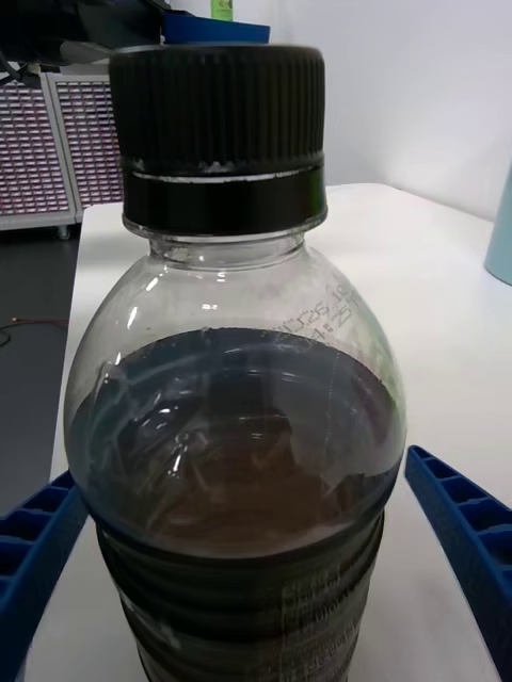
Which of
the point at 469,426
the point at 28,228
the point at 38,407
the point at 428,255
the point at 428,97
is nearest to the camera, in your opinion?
the point at 469,426

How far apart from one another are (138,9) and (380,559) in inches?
16.57

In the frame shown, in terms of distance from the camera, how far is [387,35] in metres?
0.801

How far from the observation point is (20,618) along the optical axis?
0.087 meters

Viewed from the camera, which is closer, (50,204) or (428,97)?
(428,97)

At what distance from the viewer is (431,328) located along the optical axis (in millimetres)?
359

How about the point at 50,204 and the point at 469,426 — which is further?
the point at 50,204

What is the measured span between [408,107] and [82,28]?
674 millimetres

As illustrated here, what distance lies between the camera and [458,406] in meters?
0.272

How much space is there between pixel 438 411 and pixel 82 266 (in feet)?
1.352

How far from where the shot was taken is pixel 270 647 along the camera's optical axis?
8.1 centimetres

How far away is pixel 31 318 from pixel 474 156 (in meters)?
1.983

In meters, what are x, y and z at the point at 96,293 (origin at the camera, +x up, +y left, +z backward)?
(0.051, 0.158, -0.426)

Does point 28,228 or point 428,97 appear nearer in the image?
point 428,97

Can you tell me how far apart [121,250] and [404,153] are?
59.9 centimetres

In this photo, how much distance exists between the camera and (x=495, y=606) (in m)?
0.086

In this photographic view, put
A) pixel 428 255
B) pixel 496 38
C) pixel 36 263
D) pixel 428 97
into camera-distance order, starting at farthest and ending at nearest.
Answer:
pixel 36 263 → pixel 428 97 → pixel 496 38 → pixel 428 255

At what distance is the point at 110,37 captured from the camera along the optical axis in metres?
0.321

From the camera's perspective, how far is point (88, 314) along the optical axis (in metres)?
0.387

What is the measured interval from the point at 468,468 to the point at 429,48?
2.529ft

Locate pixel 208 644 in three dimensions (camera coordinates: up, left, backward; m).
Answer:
(-0.059, 0.008, -0.081)

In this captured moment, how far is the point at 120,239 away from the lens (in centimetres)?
57.7

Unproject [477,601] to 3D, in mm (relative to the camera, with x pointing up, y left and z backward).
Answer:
(-58, -51, -93)
